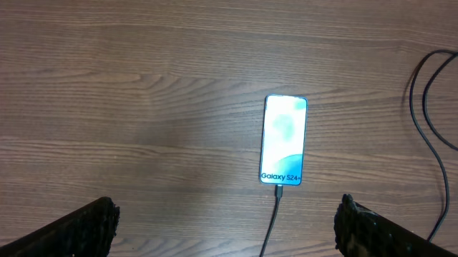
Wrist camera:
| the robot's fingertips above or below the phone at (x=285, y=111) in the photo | below |
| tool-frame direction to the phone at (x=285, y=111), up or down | down |
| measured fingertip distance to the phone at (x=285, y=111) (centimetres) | 33.9 |
